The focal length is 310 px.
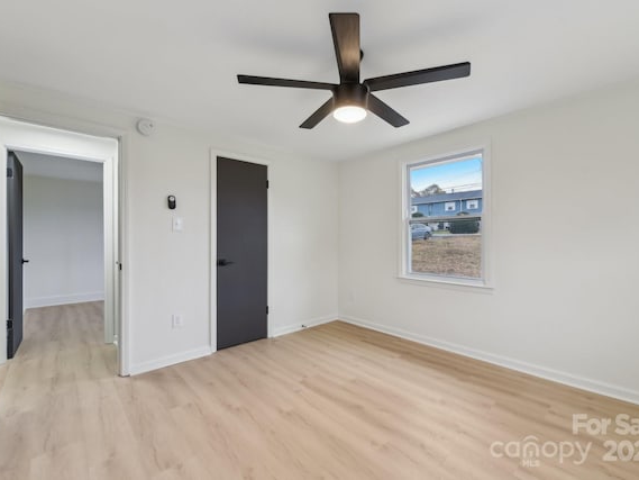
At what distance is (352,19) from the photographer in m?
1.32

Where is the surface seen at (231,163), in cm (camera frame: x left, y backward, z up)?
(96, -340, 84)

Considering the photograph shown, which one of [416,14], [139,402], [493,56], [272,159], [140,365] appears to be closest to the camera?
[416,14]

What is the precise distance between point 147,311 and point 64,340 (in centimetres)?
177

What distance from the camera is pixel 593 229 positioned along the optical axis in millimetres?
2300

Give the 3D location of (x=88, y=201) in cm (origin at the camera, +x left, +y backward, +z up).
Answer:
(450, -612, 74)

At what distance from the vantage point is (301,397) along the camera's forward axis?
2330mm

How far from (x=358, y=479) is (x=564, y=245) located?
7.65 feet

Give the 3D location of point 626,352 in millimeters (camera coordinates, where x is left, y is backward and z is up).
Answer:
(-2254, -2171, -825)

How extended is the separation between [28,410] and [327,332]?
2722mm

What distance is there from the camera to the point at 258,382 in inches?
101

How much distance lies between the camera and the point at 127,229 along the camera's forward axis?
274 centimetres

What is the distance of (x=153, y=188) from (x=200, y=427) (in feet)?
6.74

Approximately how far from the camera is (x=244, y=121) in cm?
296

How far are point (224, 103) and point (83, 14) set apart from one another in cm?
107

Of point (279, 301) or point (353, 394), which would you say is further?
point (279, 301)

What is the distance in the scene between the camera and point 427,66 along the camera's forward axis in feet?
6.53

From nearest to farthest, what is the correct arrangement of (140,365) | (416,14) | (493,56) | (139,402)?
(416,14) < (493,56) < (139,402) < (140,365)

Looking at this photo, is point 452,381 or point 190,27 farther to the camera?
point 452,381

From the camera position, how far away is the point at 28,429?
197cm

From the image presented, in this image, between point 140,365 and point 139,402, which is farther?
point 140,365

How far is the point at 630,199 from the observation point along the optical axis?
2.15 m

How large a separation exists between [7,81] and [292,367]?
3.09 metres
